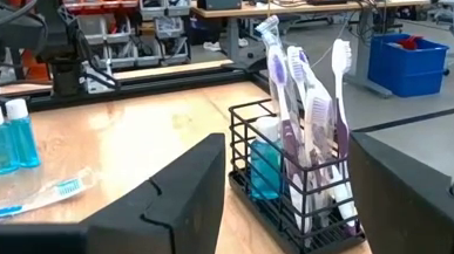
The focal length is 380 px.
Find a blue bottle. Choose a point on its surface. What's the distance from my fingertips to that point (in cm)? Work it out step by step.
Where the fingertips would meet: pixel (286, 147), depth: about 10.9 cm
Blue bottle: pixel (19, 121), depth: about 47.0 cm
Forward = object depth - fingertip depth = 47.0 - 10.9 = 36.1 cm
Right of the fingertips: about -29.8 cm
Down from the fingertips: about 2.9 cm
Total distance = sqrt(forward^2 + right^2 + down^2) = sqrt(36.1^2 + (-29.8)^2 + 2.9^2) = 46.9 cm
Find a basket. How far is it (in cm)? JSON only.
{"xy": [311, 246], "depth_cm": 33.9}
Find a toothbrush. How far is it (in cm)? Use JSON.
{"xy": [76, 185], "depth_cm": 45.3}
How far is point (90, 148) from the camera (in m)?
0.547
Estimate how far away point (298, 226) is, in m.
0.348
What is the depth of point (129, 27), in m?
2.259
